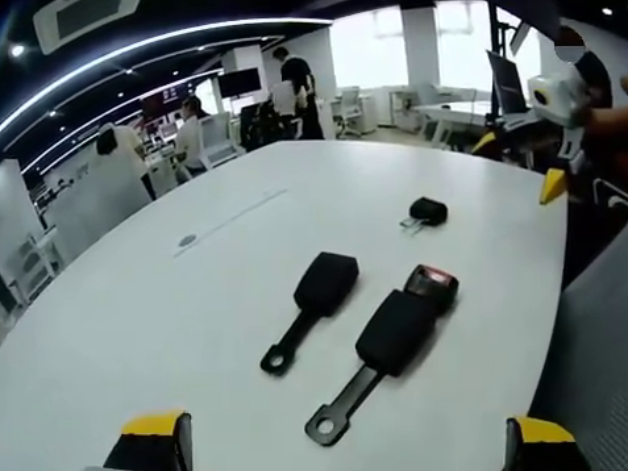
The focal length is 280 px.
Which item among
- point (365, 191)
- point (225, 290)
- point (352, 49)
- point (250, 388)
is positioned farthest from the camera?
point (352, 49)

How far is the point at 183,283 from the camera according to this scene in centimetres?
40.6

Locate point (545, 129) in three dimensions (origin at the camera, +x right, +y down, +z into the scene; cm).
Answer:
(30.2, -16.6, 26.4)

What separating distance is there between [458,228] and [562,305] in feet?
0.63

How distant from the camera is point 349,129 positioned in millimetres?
4383

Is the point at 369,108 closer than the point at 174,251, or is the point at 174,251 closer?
the point at 174,251

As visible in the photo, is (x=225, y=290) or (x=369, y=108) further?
(x=369, y=108)

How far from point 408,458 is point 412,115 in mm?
4754

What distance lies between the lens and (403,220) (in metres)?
0.42

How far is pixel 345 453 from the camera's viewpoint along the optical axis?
159mm

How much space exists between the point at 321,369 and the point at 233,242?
0.30m

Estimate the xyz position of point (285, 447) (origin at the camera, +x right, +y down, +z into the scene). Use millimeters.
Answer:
(-28, 164, 172)

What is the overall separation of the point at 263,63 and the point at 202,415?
6123 millimetres

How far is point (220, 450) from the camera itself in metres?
0.18

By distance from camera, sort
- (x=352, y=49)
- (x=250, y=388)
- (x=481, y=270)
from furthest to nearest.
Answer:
(x=352, y=49)
(x=481, y=270)
(x=250, y=388)

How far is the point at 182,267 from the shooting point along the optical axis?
0.45 metres

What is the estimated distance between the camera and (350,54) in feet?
14.26

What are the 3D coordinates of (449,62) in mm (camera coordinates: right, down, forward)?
(1947, -2842, 3390)

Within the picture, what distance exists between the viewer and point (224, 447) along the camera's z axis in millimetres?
177

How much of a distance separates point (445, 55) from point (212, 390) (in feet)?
15.91

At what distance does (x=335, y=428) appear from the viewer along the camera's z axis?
17.6 cm

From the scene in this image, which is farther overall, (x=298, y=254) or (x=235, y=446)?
(x=298, y=254)

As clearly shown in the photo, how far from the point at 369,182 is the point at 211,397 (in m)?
0.50
